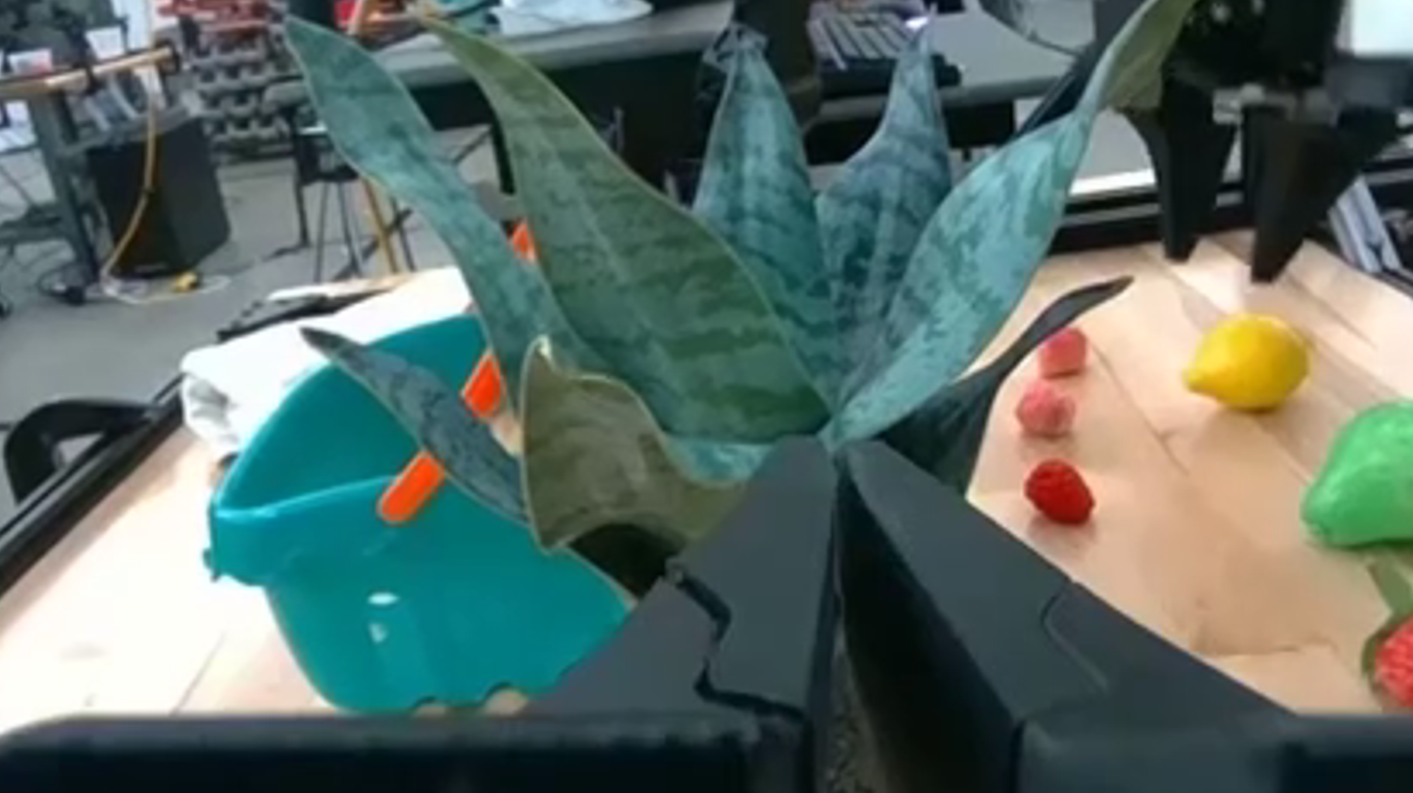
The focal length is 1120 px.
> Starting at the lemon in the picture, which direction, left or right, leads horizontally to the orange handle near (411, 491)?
Left.
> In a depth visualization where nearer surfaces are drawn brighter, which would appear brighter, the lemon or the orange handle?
The orange handle.
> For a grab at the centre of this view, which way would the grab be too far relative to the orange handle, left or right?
Right.
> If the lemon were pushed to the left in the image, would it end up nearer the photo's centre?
Yes.
